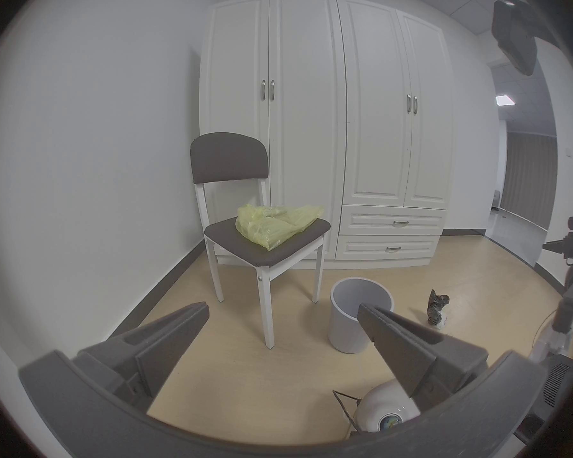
the surface at (162,186) depth: 31.4 inches
the surface at (384,161) depth: 31.1 inches
the surface at (405,150) depth: 29.7 inches
the surface at (173,270) depth: 35.1 inches
